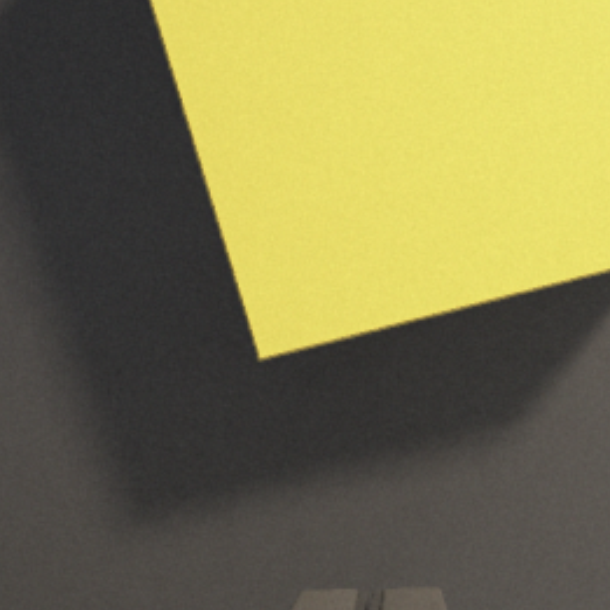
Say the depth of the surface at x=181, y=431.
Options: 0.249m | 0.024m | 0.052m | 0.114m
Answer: 0.249m
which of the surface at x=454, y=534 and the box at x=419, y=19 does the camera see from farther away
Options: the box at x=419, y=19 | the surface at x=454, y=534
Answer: the surface at x=454, y=534
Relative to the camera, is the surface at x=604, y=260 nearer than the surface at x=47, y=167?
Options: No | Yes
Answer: Yes
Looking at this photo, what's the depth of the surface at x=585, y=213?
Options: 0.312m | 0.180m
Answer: 0.180m
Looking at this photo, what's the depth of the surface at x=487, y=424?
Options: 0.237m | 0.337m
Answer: 0.237m
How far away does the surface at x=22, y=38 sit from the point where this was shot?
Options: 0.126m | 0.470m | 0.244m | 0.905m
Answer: 0.244m
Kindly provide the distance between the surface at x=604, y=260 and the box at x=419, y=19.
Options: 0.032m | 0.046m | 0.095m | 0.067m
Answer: 0.067m
